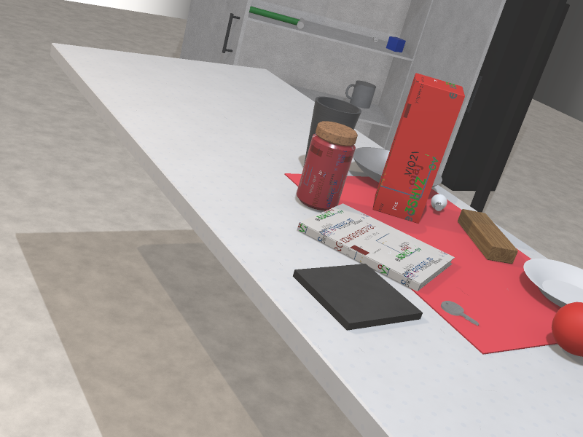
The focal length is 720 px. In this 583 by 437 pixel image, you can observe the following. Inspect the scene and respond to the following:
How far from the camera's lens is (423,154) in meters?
1.016

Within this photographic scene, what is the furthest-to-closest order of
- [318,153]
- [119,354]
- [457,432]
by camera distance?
[119,354] > [318,153] > [457,432]

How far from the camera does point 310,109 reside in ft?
4.903

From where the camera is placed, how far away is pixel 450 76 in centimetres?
257.5

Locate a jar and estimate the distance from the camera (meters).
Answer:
(326, 165), 0.972 meters

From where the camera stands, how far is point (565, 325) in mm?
790

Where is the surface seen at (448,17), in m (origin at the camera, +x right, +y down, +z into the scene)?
(0.577, -0.741, 2.629)

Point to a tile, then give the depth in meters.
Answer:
(357,296), 0.790 meters

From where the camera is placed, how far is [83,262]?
6.370 feet

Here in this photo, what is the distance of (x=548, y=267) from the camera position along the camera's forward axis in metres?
0.994

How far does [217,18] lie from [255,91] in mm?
1081

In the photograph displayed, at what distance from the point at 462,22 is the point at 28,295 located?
1.725 meters

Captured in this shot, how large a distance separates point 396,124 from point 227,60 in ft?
2.698

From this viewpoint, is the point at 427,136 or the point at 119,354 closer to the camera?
the point at 427,136

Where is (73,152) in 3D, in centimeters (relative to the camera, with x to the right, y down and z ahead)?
(-79.2, -24.0, 260.3)

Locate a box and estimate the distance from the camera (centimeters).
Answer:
[418, 147], 101.3 centimeters

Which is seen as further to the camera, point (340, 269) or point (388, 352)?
point (340, 269)

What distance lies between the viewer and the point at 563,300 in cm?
93.0

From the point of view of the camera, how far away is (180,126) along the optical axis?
1.183 m

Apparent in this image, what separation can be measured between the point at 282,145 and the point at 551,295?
527 millimetres

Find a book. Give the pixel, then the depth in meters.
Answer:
(377, 245), 0.918 meters
